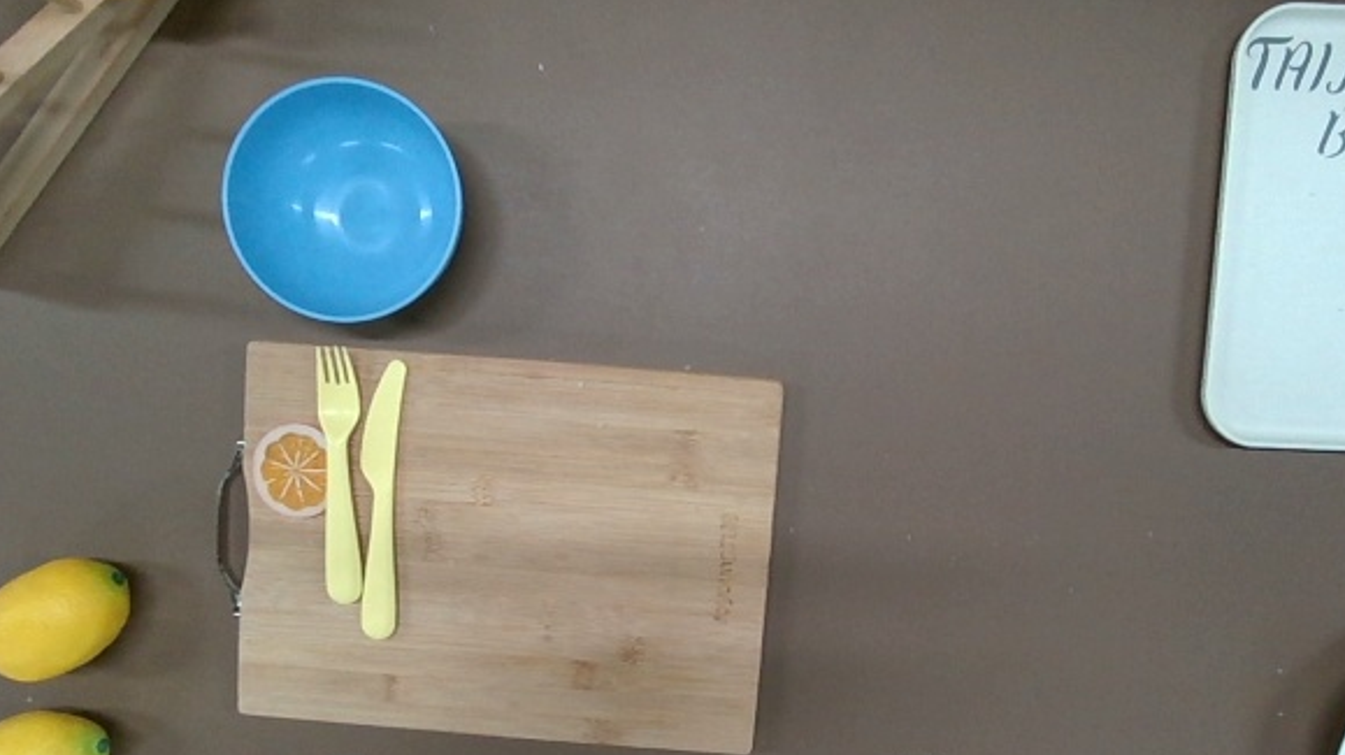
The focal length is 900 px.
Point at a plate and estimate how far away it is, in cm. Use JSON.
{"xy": [1320, 321], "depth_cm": 55.5}
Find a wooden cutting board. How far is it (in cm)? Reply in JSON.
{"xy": [586, 507], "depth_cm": 55.6}
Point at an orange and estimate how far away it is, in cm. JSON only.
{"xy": [293, 449], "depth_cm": 55.1}
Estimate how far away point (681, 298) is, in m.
0.557
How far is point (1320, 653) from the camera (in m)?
0.575
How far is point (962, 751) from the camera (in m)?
0.581
